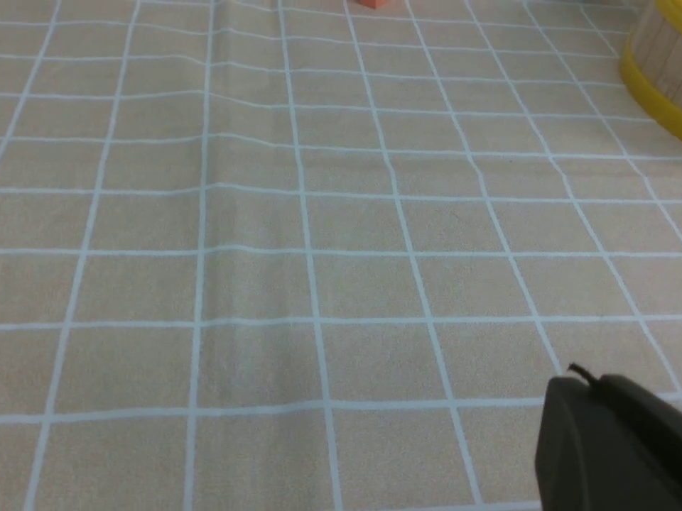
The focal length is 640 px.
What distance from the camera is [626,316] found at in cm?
28.3

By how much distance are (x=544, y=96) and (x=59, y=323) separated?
31.5 cm

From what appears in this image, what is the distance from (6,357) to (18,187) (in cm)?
9.6

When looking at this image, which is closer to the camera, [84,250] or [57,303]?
[57,303]

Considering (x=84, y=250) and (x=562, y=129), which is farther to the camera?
(x=562, y=129)

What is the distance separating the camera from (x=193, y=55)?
391 millimetres

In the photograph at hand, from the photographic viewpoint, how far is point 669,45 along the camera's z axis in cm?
39.1

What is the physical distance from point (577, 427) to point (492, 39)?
0.408 m

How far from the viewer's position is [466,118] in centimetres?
38.1

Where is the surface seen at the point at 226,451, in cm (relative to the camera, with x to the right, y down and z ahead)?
(-3.8, 6.6, 21.6)

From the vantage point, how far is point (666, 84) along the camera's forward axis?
397 mm

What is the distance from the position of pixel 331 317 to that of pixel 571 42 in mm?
323

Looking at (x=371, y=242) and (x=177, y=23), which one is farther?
(x=177, y=23)

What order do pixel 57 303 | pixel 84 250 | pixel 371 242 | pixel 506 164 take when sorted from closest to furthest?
pixel 57 303 → pixel 84 250 → pixel 371 242 → pixel 506 164

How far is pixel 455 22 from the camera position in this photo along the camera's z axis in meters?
0.468

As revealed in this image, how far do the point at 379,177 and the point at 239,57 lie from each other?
134 millimetres

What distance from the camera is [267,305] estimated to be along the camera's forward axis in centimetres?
26.2

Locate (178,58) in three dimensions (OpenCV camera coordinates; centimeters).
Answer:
(-9.7, -11.8, 38.7)

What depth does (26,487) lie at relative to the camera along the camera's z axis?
199 millimetres

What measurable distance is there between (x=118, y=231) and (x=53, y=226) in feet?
0.090

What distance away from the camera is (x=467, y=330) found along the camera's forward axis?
0.266 meters

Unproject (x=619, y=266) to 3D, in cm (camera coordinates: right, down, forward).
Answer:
(13.2, 0.5, 30.6)

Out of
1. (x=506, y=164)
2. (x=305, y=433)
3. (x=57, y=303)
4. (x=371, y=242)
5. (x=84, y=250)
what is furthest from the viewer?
(x=506, y=164)
